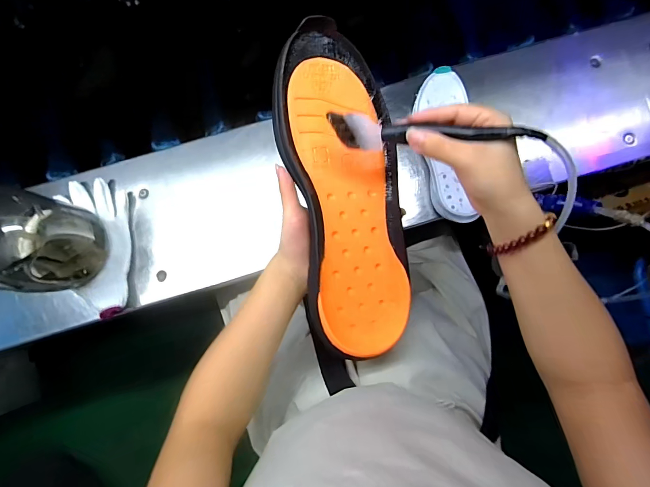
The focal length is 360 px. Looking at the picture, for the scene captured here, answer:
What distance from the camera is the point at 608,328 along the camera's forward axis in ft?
0.980

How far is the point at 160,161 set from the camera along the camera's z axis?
0.579 metres

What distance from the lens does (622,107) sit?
56.1 cm

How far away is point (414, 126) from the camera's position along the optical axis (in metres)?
0.298

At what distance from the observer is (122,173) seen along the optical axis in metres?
0.583

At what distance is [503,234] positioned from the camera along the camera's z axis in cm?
30.9

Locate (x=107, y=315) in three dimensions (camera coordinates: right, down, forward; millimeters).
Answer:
(-323, 107, 546)

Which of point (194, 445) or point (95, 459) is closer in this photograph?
point (194, 445)

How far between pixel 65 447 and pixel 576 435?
4.999 feet

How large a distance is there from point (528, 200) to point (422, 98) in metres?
0.324

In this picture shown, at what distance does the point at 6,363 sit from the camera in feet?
3.345

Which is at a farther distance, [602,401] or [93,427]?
[93,427]

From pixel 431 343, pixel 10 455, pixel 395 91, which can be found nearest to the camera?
pixel 431 343

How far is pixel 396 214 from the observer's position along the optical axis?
0.374 metres

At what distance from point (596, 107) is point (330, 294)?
0.548m

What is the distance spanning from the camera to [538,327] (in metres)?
0.316

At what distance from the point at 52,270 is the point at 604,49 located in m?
0.928

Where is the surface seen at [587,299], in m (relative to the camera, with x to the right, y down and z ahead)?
(0.224, 0.048, 0.300)

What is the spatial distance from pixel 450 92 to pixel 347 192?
308 millimetres

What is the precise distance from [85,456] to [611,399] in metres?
1.552

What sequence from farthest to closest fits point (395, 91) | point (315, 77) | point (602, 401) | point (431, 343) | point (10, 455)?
point (10, 455) → point (395, 91) → point (431, 343) → point (315, 77) → point (602, 401)

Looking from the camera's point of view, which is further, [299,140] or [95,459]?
[95,459]

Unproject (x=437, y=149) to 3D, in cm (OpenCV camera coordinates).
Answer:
(9.3, -7.8, 29.0)
